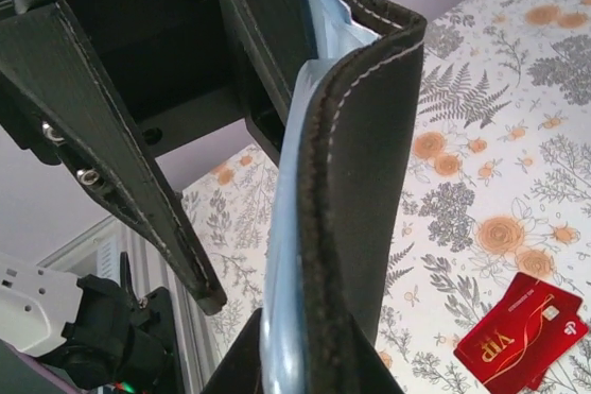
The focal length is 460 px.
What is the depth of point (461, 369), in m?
0.378
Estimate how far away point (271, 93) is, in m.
0.113
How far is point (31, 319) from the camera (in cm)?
38.3
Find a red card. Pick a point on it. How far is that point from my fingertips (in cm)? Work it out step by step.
Where the fingertips would meet: pixel (307, 330), depth ~ 9.5 cm
Red card: pixel (532, 328), depth ~ 36.9 cm
Ahead = object depth - fingertip depth = 36.9 - 9.5 = 27.4 cm
Right of the fingertips ~ 18.9 cm
Down from the fingertips ~ 9.7 cm
Total distance = sqrt(ahead**2 + right**2 + down**2) = sqrt(27.4**2 + 18.9**2 + 9.7**2) = 34.7 cm
